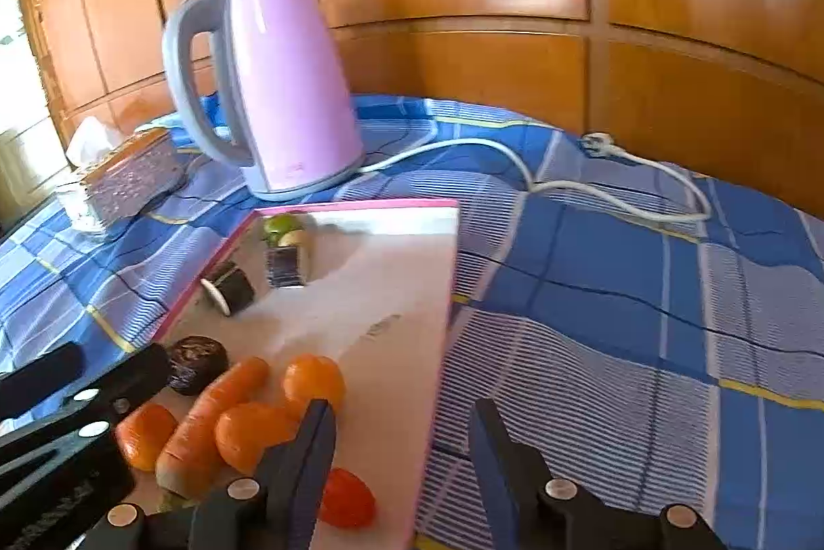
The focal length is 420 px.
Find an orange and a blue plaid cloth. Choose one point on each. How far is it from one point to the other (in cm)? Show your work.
Orange: pixel (310, 376), depth ≈ 20.4 cm
Blue plaid cloth: pixel (754, 367), depth ≈ 20.2 cm
Difference in the image plane ≈ 28.4 cm
Depth difference = 20.4 - 20.2 = 0.2 cm
Distance = √(difference in the image plane² + depth difference²) = √(28.4² + 0.2²) = 28.4 cm
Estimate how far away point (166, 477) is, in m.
0.17
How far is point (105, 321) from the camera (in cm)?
30.4
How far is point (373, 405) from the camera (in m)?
0.22
